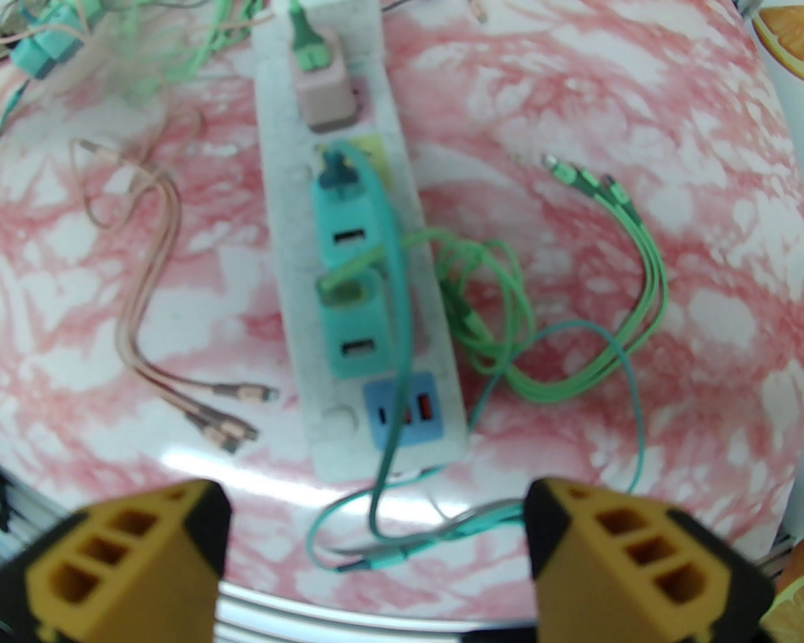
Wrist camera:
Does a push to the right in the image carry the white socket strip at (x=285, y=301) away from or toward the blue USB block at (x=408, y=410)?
Toward.

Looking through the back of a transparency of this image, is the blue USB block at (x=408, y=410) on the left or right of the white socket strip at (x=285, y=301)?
Left.

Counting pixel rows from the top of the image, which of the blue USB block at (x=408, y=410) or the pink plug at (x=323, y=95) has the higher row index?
The blue USB block.

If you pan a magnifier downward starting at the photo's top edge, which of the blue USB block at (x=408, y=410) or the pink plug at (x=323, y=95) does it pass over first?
The pink plug.

